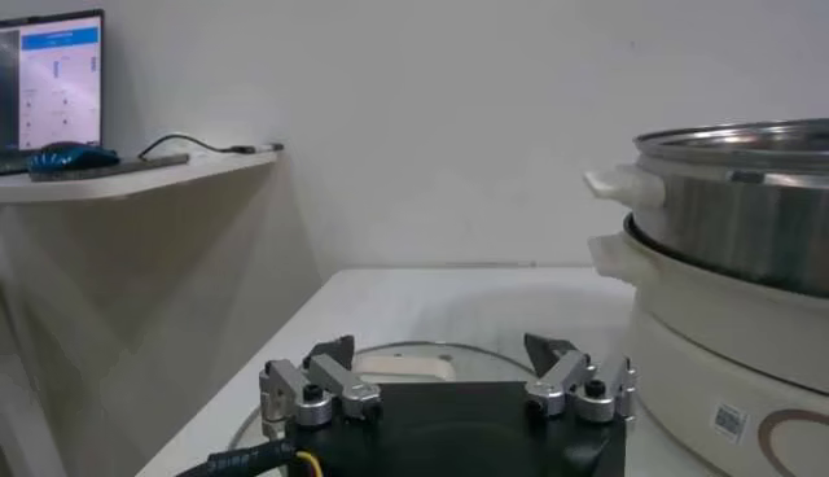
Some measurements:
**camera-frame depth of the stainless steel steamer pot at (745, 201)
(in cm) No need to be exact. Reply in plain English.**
Somewhere near 23 cm.

